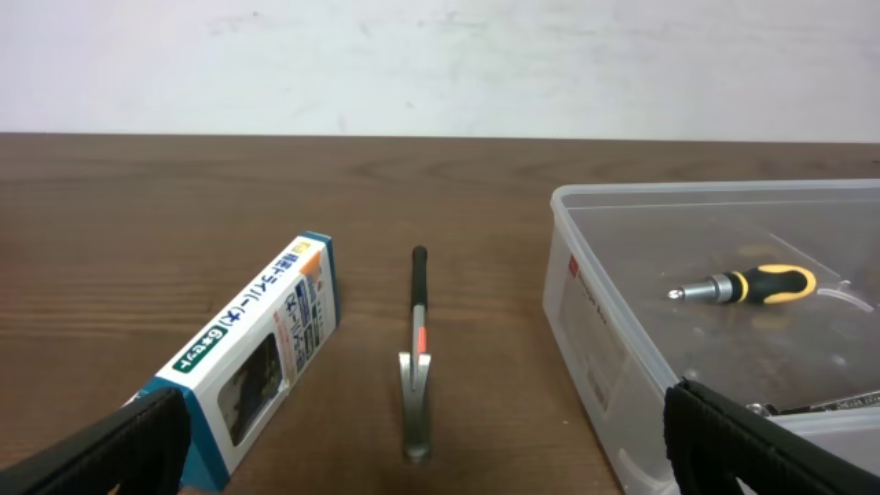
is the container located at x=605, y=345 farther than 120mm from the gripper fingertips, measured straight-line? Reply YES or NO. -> YES
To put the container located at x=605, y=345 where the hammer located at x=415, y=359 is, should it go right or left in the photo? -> left
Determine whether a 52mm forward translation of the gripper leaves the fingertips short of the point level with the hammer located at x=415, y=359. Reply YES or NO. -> YES
